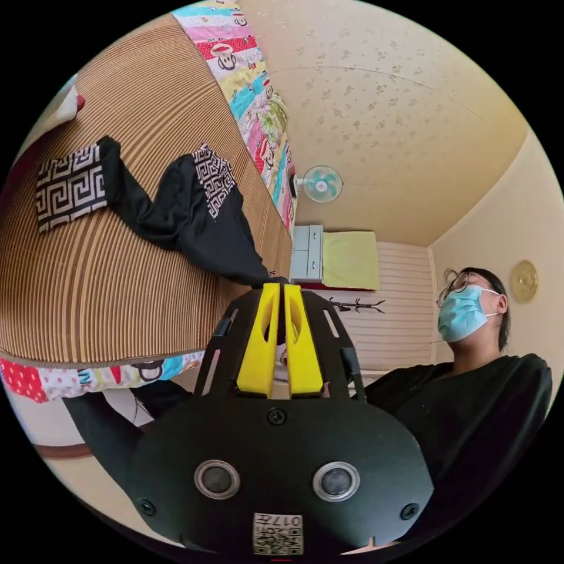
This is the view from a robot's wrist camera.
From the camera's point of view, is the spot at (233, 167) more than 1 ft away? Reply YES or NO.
YES
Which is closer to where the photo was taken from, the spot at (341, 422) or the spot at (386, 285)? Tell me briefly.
Should be the spot at (341, 422).
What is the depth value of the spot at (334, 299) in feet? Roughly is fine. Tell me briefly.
9 ft from the camera.
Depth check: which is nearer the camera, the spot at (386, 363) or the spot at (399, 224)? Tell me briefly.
That's the spot at (399, 224).
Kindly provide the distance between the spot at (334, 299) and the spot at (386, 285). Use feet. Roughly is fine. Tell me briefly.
Estimated: 3 ft.
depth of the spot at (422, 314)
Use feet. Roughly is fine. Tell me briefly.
It's about 8 ft away.
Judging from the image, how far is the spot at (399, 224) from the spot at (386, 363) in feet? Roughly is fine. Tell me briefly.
About 7 ft.
